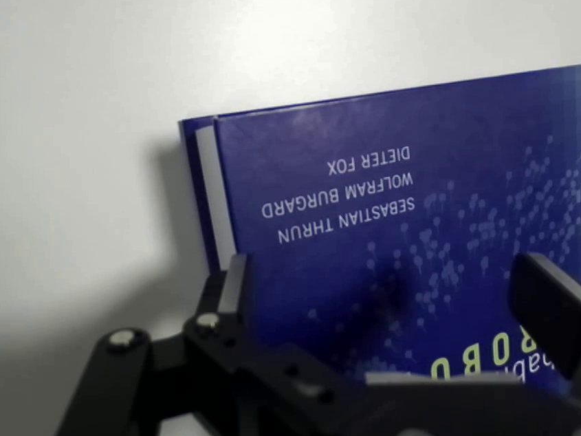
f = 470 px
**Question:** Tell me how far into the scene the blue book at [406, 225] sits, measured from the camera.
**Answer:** 18.1 centimeters

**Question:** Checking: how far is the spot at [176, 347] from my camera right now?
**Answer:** 11.6 centimeters

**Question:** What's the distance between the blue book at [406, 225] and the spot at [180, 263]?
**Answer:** 8.8 centimeters

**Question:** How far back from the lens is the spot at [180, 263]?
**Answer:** 18.2 centimeters

